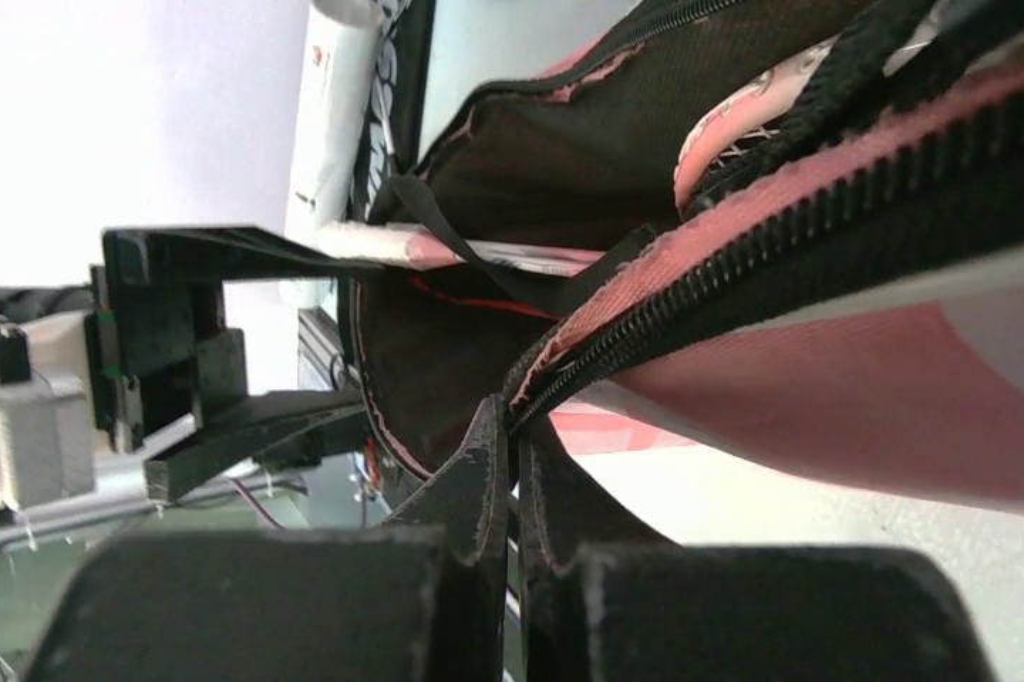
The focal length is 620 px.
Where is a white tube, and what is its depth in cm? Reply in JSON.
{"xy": [342, 107], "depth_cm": 60.9}
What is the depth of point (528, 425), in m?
0.119
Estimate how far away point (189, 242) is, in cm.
25.7
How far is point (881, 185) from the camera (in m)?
0.068
